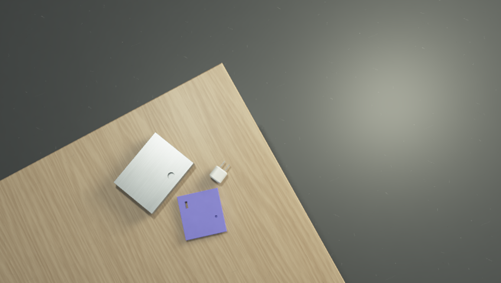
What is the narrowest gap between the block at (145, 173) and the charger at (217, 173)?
About 1.6in

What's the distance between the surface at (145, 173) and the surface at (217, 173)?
About 5.9in

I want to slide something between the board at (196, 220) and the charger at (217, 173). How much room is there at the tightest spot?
About 0.4in

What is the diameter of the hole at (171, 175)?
About 0.6in

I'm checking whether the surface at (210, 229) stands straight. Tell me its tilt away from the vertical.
About 90 deg

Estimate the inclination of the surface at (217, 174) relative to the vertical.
About 89 deg

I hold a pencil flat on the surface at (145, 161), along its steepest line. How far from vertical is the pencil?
About 90 deg

